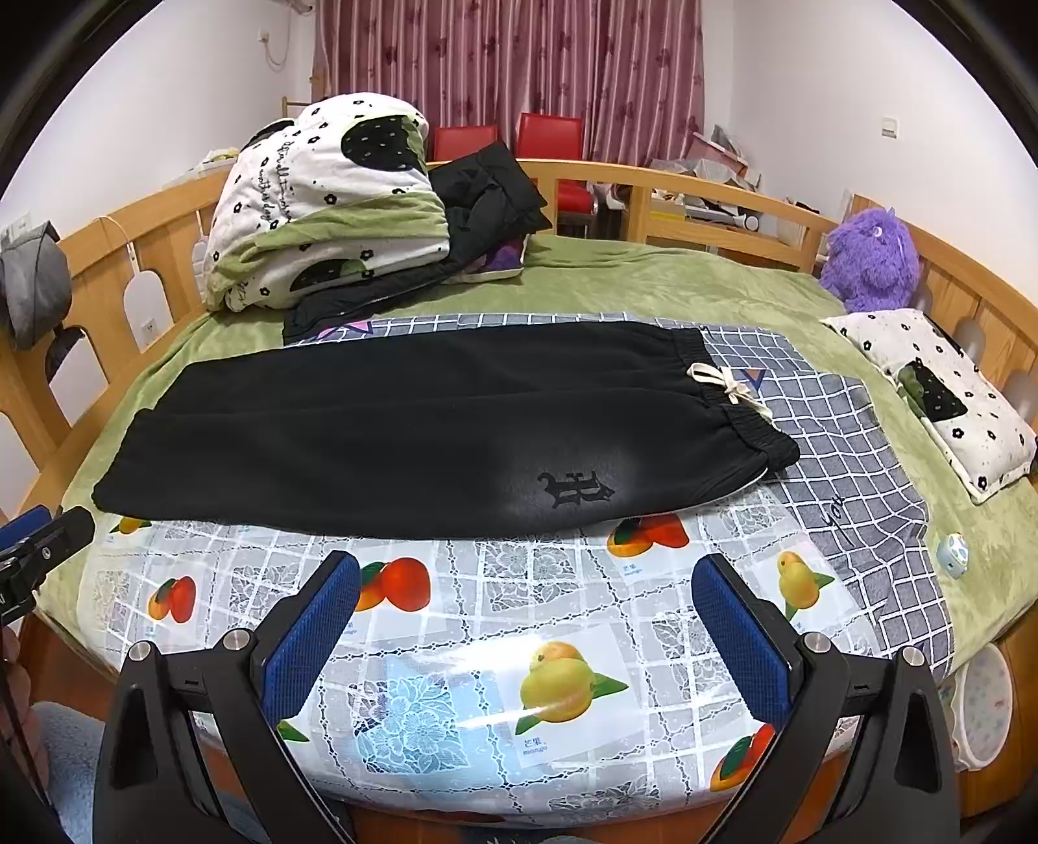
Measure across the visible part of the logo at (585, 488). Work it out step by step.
Actual span ≈ 6.6 cm
Endpoints: (544, 489), (611, 488)
Span in pixels = √((611 - 544)² + (489 - 488)²) = 67 px
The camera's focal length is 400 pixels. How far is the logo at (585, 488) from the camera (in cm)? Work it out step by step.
Depth = focal length · actual span / span in pixels = 400 · 6.6 / 67 = 39.4 cm
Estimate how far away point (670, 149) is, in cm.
188.1
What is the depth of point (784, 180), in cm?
136.2
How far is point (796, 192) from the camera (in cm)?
129.2
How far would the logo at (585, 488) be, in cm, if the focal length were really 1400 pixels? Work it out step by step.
Depth = focal length · actual span / span in pixels = 1400 · 6.6 / 67 = 137.9 cm
